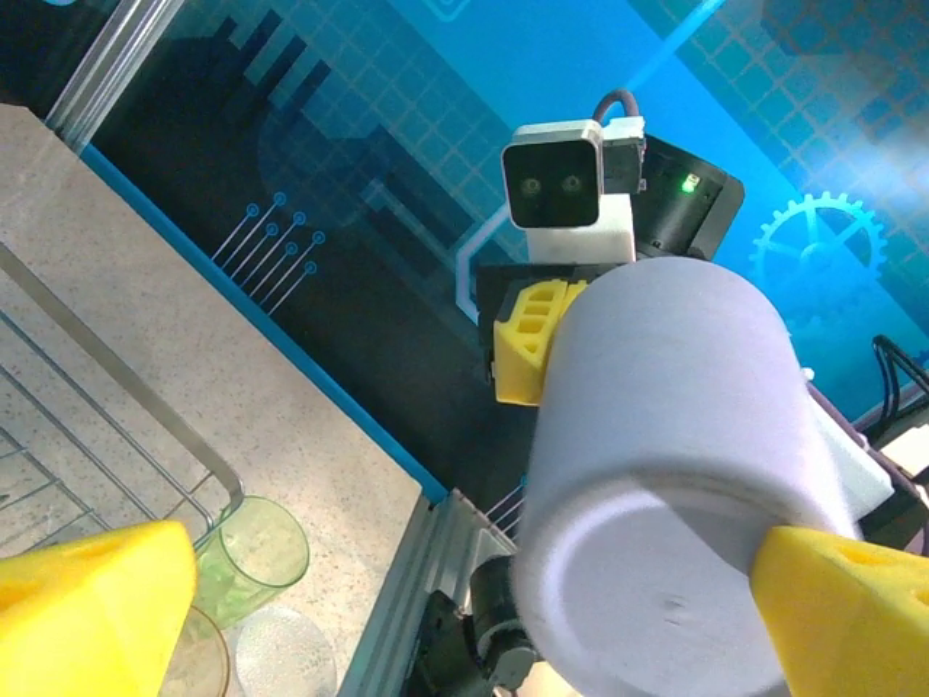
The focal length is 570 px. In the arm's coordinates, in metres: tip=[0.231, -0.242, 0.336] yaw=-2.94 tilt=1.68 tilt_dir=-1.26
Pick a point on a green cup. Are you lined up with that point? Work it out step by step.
Green cup: at (253, 558)
Going straight down, the gripper lands: below the image
Gap right in the image ~ 0.029 m
Gap up in the image ~ 0.257 m
Image right, in the arm's axes = (cos(yaw), sin(yaw)) = (cos(-2.94), sin(-2.94)) = (-0.980, -0.200)
Image up, in the arm's axes = (-sin(yaw), cos(yaw)) = (0.200, -0.980)
Move = gap right * image right + gap up * image up = 0.029 * (-0.980, -0.200) + 0.257 * (0.200, -0.980) = (0.023, -0.258) m
Target = tip + move = (0.231, -0.242) + (0.023, -0.258) = (0.254, -0.500) m
Length of the move = sqrt(0.023**2 + (-0.258)**2) = 0.259 m
Lined up (within 0.02 m)? 0.259 >= 0.02, so no
